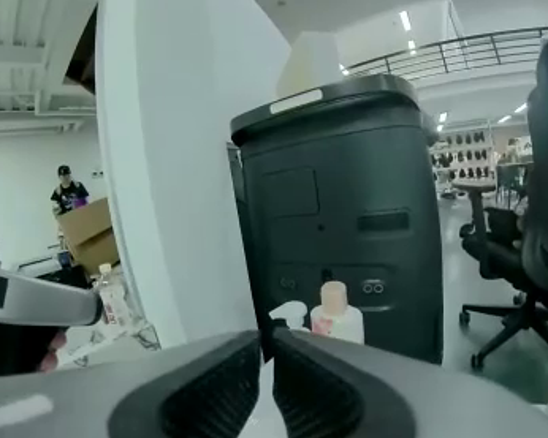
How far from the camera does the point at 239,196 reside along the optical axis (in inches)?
28.00

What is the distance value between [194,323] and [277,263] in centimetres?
27.8

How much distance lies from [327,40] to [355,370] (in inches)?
76.76

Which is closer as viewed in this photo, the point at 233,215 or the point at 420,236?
the point at 420,236

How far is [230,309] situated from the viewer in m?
0.606

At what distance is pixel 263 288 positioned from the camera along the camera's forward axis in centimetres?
71.5

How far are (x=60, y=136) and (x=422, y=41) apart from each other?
23.689 ft

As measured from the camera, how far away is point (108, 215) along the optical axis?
1.440 meters

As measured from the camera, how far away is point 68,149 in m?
2.816

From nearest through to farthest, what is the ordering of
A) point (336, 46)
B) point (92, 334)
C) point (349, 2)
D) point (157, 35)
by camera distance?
1. point (157, 35)
2. point (92, 334)
3. point (336, 46)
4. point (349, 2)

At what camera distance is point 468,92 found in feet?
13.149

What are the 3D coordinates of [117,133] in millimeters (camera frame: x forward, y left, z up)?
(489, 373, 204)

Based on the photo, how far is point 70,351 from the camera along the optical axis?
17.17 inches

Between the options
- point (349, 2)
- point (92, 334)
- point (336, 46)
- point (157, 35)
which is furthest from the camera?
point (349, 2)

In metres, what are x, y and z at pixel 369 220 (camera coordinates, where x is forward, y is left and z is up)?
(0.528, -0.219, -0.004)

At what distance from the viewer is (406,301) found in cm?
52.5

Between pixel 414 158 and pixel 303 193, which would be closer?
pixel 414 158

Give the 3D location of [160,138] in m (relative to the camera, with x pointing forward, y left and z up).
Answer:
(0.457, 0.238, 0.169)

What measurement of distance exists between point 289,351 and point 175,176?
476 mm

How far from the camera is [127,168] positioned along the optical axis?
483mm

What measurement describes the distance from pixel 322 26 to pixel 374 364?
6732mm

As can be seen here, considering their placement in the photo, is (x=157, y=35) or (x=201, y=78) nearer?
(x=157, y=35)

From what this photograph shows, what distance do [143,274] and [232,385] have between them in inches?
21.82
